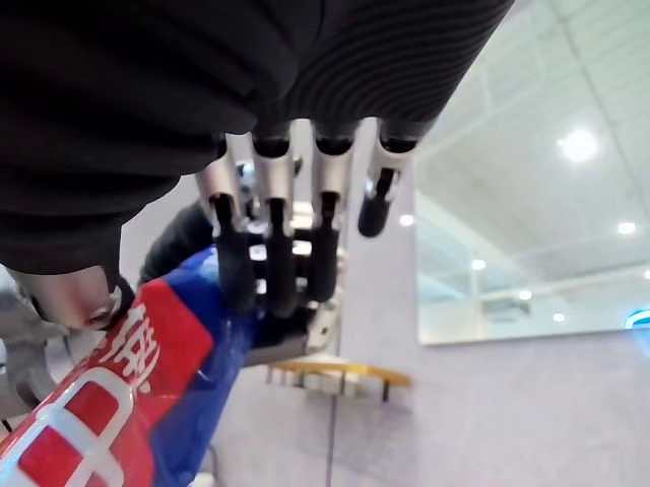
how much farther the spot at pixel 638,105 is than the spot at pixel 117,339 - 28.0 centimetres
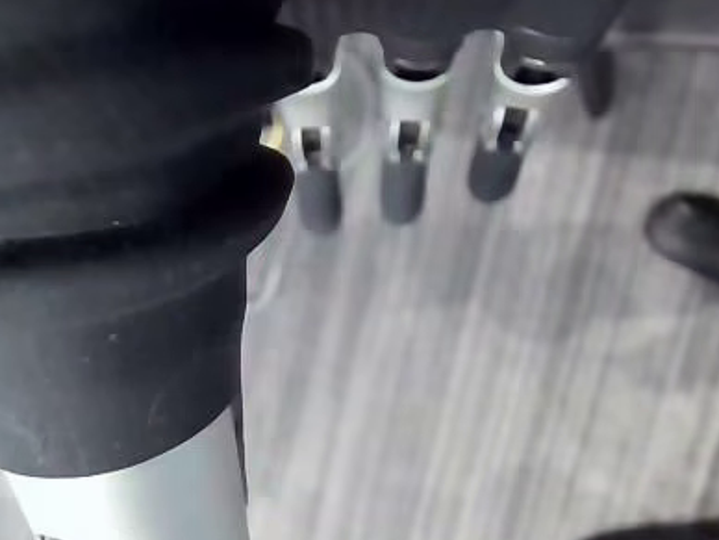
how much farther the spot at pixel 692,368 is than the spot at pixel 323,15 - 44.5 centimetres
